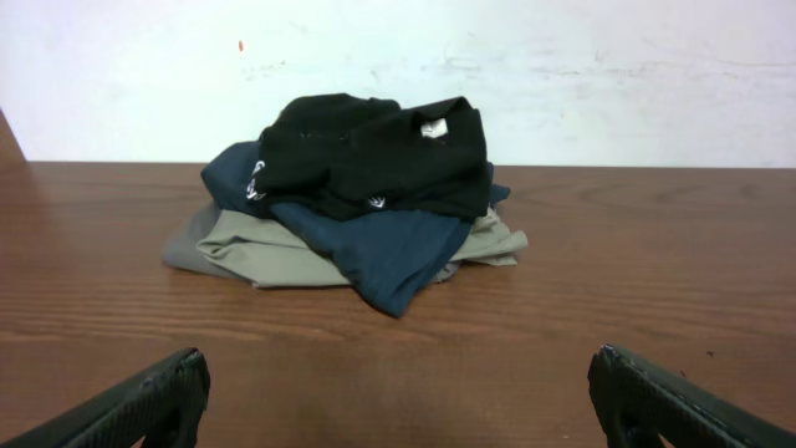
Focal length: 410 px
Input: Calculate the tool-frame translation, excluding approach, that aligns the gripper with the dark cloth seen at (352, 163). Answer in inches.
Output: left: 1.7 and down: 1.4
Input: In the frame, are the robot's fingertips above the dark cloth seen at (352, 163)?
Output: no
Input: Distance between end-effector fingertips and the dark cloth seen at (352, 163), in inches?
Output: 11.0
